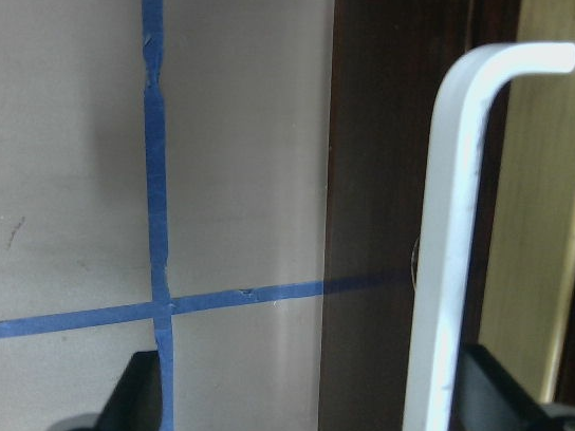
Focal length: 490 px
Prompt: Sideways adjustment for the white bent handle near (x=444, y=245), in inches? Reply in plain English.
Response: Something like 1.4 inches right.

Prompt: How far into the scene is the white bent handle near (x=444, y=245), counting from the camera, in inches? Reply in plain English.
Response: 5.3 inches.

